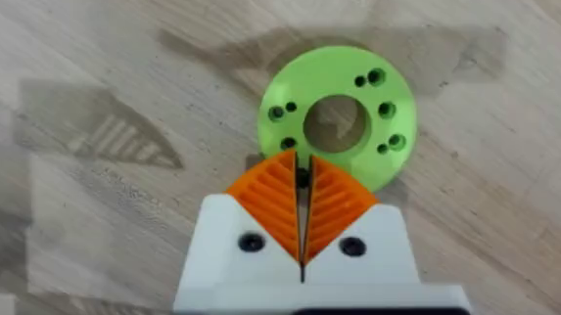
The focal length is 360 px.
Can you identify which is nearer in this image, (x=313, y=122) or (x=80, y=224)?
(x=313, y=122)

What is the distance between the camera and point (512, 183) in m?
0.23

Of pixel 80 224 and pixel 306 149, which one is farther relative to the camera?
pixel 80 224

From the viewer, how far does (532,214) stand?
0.23m

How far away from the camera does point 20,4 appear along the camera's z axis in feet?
0.69

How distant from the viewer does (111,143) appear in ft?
0.75

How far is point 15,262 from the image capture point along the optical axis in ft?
0.83

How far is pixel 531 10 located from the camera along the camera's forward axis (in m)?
0.20

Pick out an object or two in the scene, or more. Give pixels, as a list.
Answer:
- small dark screw (302, 178)

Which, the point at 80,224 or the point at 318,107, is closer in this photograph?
the point at 318,107

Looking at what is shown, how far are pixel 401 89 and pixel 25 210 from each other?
0.25 meters

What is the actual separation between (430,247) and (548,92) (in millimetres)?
121

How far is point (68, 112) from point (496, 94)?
0.26m

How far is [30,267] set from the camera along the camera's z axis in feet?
0.83

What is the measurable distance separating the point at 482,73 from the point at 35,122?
0.900 feet

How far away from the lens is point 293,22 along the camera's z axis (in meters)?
0.21

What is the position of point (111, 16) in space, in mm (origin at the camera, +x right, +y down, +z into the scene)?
(-98, -82, 209)

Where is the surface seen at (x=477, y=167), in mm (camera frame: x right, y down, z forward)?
(125, 7, 223)
